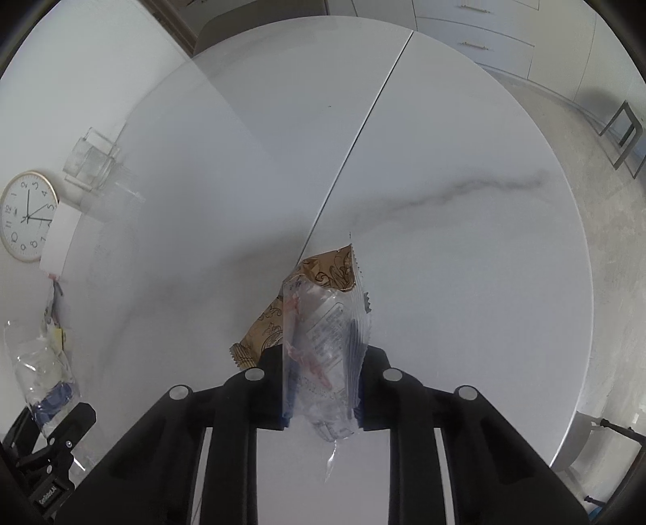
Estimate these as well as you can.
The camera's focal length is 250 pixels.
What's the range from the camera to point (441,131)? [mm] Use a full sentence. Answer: Relative to the camera, point (441,131) sits at a depth of 163 millimetres.
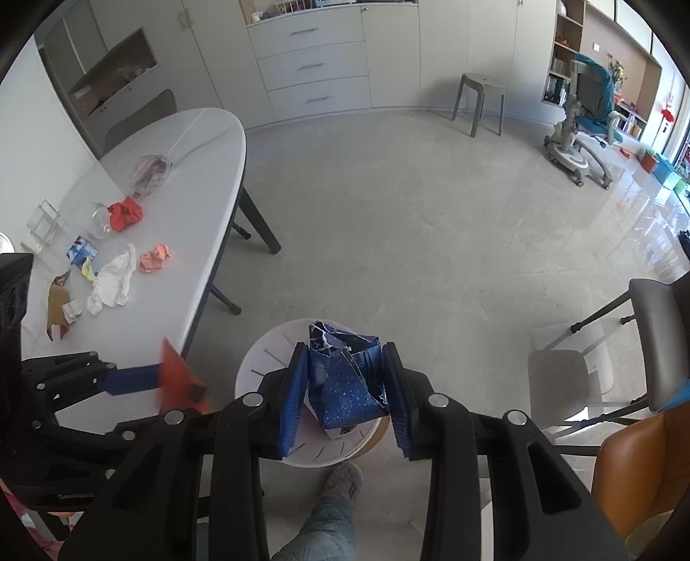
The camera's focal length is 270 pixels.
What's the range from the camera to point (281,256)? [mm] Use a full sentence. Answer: Relative to the camera, point (281,256) sits at a depth of 1186 millimetres.
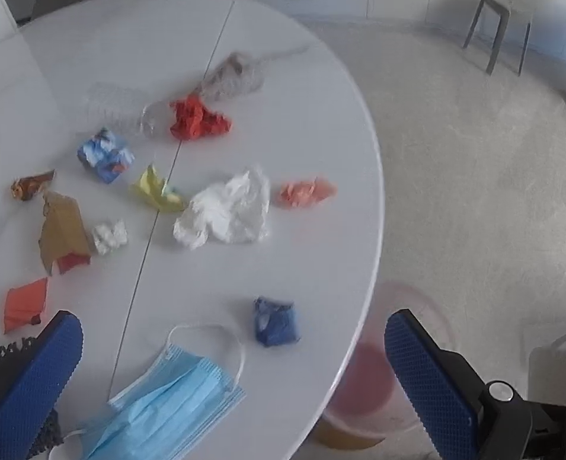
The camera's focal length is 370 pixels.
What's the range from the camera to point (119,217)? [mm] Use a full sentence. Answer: Relative to the camera, point (119,217) sits at a depth of 380 millimetres.
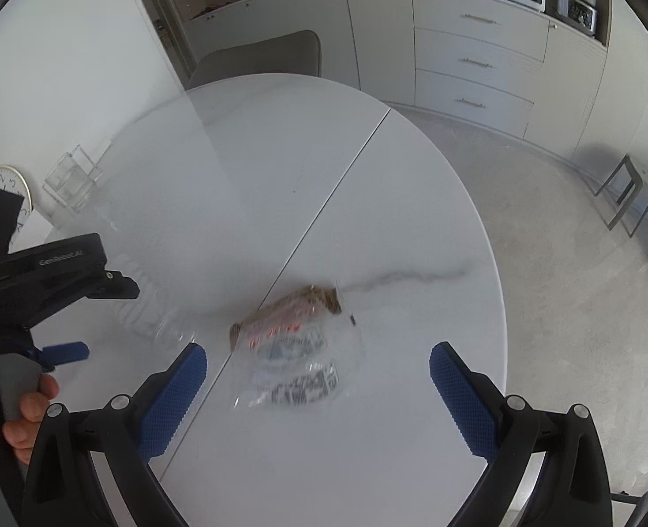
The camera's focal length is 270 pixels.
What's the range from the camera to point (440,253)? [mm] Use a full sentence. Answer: Relative to the camera, point (440,253) sits at a depth of 235 millimetres.
